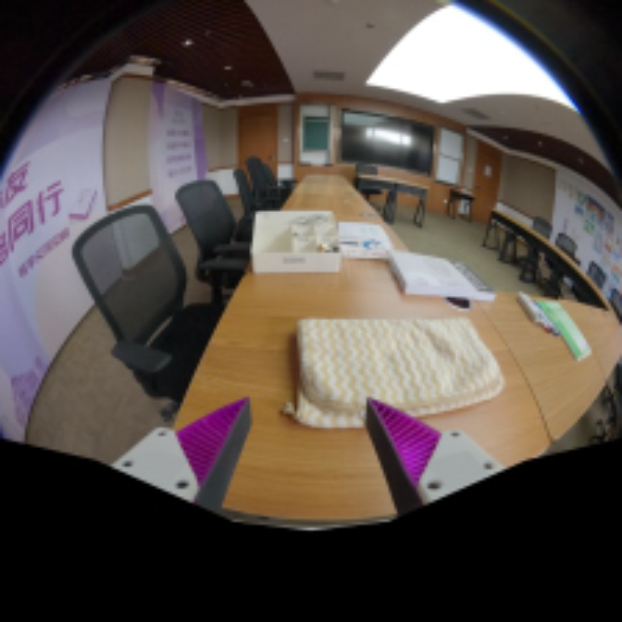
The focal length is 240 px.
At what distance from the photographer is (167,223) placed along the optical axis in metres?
2.908

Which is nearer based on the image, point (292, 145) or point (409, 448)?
point (409, 448)

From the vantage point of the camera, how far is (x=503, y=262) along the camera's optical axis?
297.3 cm

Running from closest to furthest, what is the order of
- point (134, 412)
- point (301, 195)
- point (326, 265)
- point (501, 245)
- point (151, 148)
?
point (326, 265), point (134, 412), point (301, 195), point (151, 148), point (501, 245)

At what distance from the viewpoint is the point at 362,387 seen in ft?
0.947

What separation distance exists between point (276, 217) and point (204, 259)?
0.716 m

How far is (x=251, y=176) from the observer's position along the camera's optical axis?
7.035 ft

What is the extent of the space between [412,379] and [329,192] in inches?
63.33

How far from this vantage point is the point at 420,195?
3492 millimetres

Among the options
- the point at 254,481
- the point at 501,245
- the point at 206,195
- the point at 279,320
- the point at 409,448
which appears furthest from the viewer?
the point at 501,245

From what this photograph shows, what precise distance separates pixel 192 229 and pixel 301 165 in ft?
15.478

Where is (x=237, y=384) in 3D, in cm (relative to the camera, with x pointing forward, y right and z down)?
(31.7, -10.3, 10.3)

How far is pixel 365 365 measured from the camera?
321mm

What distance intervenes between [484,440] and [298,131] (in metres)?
5.826

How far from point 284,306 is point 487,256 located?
3943 mm

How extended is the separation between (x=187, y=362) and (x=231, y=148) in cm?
556.6

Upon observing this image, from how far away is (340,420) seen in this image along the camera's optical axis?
0.268 m

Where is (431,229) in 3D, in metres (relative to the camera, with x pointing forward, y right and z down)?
(3.830, 2.170, -1.462)

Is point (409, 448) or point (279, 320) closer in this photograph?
point (409, 448)

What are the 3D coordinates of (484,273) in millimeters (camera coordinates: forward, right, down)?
(2525, 2236, -473)

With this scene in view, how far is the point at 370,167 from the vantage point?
167.33 inches

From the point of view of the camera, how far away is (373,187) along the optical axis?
11.442 ft

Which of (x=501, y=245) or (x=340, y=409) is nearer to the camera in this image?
(x=340, y=409)
